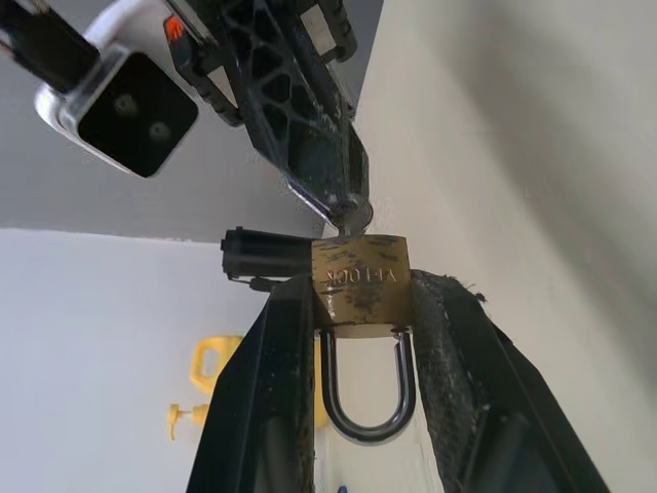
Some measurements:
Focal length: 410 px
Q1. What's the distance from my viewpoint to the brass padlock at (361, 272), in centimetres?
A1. 9.8 cm

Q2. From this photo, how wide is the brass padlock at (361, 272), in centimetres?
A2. 2.1 cm

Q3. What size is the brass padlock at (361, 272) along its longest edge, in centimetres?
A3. 4.8 cm

